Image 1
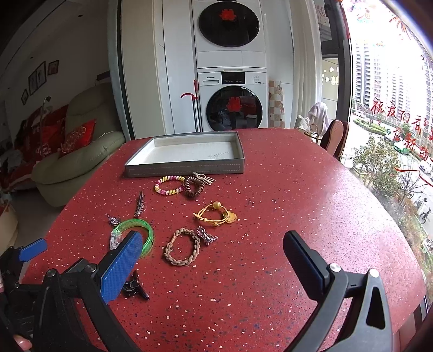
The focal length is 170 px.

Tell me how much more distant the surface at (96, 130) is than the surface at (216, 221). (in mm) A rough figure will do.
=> 1005mm
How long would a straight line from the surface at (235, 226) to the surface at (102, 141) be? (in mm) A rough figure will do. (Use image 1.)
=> 1104mm
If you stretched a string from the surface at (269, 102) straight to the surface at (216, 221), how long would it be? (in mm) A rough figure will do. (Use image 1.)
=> 1462mm
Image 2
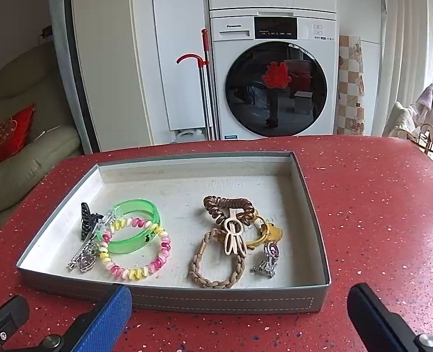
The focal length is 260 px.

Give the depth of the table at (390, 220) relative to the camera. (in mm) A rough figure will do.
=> 241mm
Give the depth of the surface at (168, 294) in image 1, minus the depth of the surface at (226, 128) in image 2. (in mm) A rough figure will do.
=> -1136mm
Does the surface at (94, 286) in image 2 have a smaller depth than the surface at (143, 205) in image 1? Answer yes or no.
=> yes
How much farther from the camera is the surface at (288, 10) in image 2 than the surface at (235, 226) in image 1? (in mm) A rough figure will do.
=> 722mm
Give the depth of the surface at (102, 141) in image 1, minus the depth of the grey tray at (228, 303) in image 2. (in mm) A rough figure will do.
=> 771mm
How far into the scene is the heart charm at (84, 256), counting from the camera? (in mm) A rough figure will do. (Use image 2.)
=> 236mm
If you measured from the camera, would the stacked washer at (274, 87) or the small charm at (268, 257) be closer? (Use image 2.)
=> the small charm
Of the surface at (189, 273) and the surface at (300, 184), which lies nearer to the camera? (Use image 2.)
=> the surface at (189, 273)
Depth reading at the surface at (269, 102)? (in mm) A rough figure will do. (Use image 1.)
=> 1338mm
